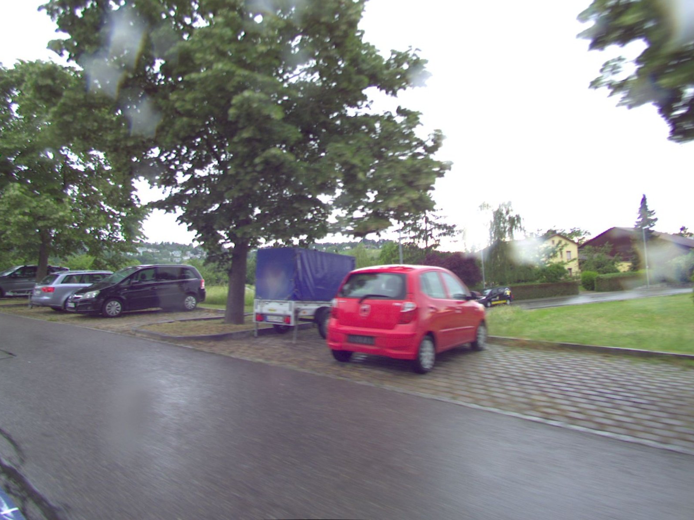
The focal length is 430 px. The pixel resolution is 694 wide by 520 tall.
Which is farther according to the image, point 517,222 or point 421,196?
point 517,222

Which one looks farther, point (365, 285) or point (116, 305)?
point (116, 305)

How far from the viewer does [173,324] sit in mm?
10718

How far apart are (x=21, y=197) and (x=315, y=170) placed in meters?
12.4

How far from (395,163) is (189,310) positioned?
31.9ft

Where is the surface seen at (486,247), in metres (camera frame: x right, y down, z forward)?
(15.98, -1.38, 51.19)

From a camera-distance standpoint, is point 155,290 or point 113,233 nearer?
point 155,290

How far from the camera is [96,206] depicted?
19.2 metres

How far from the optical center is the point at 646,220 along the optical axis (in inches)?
2490

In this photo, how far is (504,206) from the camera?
51142 millimetres

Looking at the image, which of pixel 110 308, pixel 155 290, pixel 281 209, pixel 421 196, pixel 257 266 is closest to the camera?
pixel 421 196

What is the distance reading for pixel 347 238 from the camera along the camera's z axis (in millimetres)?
7766

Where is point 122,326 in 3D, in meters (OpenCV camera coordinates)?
(-5.90, 1.71, 11.03)

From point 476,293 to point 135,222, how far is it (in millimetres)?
17523

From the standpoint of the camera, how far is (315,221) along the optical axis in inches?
323

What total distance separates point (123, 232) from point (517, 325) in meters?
16.8

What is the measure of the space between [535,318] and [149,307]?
11.4m

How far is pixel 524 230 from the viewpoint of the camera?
5119 centimetres

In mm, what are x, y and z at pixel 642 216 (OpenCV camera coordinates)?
(41070, -6007, 63413)

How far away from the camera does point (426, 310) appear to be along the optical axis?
616 centimetres

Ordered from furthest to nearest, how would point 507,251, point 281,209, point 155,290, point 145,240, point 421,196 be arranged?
point 507,251 → point 145,240 → point 155,290 → point 281,209 → point 421,196

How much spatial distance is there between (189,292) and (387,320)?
35.5 ft

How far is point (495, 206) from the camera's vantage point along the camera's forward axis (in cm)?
5299
